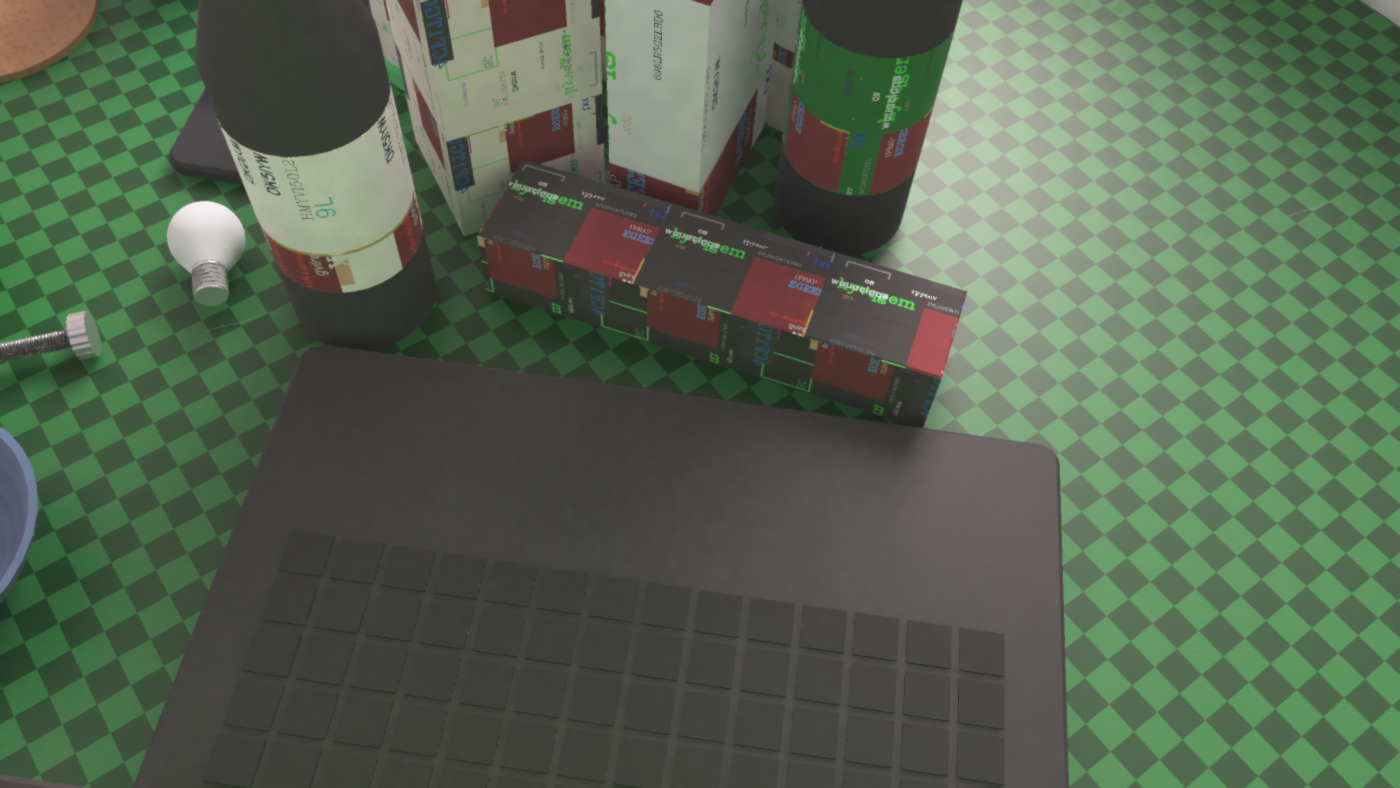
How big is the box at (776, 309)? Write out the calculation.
Physical size ≈ 19.4 cm
Edge pixels: (484, 223), (946, 360)
Apparent size = √((946 - 484)² + (360 - 223)²) = 482 px
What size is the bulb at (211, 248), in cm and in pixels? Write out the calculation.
Physical size ≈ 3.5 cm
Edge pixels: (189, 204), (227, 280)
Apparent size = √((227 - 189)² + (280 - 204)²) = 85 px
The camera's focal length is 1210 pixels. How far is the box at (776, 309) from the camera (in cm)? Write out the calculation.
Depth = focal length × physical size / apparent size = 1210 × 19.4 / 482 = 48.7 cm
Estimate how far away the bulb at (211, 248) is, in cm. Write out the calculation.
Depth = focal length × physical size / apparent size = 1210 × 3.5 / 85 = 49.8 cm
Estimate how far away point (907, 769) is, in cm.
40.7
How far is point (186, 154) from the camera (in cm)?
54.9
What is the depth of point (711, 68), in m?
0.456
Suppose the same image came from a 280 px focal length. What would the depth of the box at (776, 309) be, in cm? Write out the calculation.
Depth = focal length × physical size / apparent size = 280 × 19.4 / 482 = 11.3 cm
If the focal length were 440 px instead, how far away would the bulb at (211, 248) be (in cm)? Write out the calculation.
Depth = focal length × physical size / apparent size = 440 × 3.5 / 85 = 18.1 cm
